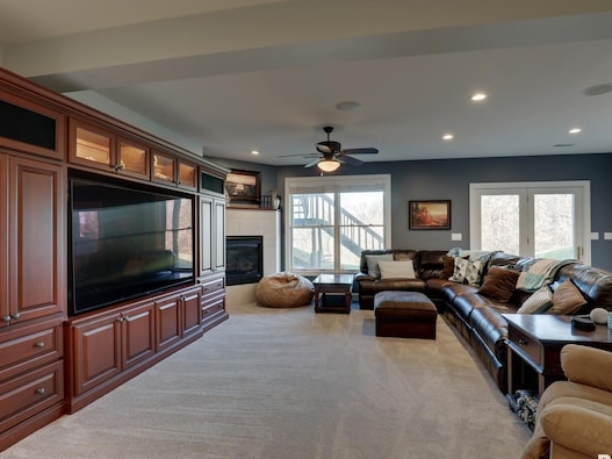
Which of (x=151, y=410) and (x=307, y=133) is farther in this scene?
(x=307, y=133)

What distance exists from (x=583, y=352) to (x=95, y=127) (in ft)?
11.4

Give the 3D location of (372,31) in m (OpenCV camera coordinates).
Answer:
(0.37, -1.10, 1.83)

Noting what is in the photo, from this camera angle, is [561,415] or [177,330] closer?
[561,415]

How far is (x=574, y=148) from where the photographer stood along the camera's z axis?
17.9 feet

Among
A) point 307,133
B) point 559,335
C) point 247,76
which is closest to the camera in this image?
point 559,335

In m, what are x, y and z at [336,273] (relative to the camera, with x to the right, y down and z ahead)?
(0.60, 0.88, 6.48)

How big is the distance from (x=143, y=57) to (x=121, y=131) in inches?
34.4

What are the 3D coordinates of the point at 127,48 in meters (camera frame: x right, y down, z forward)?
(-1.18, -1.20, 2.14)

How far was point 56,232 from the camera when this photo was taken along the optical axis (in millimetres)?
2212

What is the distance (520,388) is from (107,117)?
12.2ft

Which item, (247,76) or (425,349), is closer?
(247,76)

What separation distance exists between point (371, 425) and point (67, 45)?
3.27 m

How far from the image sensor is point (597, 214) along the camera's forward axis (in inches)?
230

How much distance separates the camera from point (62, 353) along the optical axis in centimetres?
225

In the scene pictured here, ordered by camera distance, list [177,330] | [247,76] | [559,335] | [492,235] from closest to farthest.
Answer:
[559,335], [247,76], [177,330], [492,235]

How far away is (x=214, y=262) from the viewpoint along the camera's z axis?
4.44m

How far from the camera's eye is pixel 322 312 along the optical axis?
5034 mm

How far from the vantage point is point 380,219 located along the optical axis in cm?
656

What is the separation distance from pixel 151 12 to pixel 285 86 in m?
1.25

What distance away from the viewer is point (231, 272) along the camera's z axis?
5.74 m

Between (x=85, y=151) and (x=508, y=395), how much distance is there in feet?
11.9

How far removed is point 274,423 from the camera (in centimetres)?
211
